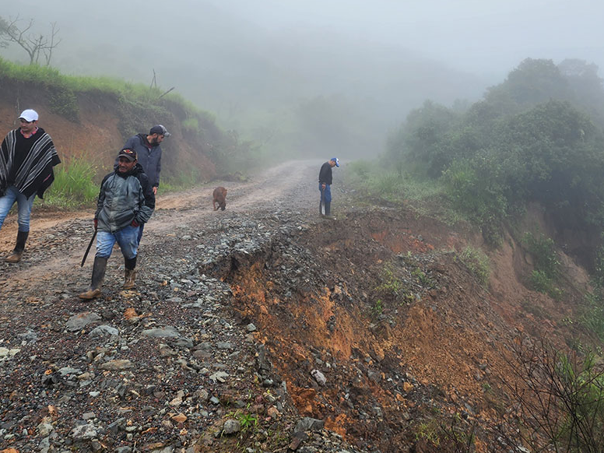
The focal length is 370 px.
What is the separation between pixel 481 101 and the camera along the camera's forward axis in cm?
2147

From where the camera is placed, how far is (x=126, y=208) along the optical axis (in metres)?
4.47

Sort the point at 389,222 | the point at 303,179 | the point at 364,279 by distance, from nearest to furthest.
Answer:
1. the point at 364,279
2. the point at 389,222
3. the point at 303,179

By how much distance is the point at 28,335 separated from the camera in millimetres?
3786

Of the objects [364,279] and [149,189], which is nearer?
[149,189]

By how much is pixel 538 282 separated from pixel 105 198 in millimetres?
13330

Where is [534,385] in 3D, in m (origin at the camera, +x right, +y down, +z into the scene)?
(1.91, 1.30, 2.83)

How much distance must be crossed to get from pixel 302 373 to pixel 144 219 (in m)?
2.72

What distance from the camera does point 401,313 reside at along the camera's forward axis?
7.48 metres

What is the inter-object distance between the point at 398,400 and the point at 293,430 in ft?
10.0

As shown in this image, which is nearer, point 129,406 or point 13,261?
point 129,406

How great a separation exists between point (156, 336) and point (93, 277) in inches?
45.1

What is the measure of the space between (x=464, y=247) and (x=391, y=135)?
25.7 meters

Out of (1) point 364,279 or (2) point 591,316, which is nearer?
(1) point 364,279

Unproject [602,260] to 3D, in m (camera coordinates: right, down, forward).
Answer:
(12.26, 1.38, 13.77)

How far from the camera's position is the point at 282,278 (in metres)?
6.70

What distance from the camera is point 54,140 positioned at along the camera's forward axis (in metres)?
12.8

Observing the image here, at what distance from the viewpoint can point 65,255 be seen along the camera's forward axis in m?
6.04

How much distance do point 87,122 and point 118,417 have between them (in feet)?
46.1

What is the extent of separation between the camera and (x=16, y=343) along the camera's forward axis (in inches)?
144

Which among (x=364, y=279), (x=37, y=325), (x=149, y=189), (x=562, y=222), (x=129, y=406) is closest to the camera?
(x=129, y=406)

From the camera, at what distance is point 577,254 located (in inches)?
570

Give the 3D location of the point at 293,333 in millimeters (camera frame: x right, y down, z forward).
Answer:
(-84, 1596, 5558)
